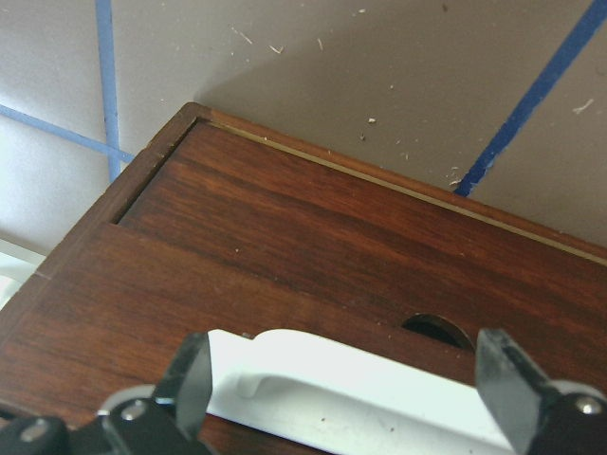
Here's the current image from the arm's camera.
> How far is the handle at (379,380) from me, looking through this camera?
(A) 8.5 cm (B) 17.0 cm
B
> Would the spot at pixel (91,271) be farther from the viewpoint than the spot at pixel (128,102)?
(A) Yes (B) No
B
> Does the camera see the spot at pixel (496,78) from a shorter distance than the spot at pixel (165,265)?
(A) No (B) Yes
A
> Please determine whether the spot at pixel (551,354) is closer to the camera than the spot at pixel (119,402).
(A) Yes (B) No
B
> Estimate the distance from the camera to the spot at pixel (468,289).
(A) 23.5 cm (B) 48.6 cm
A
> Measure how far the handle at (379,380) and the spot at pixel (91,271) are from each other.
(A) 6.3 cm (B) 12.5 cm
B
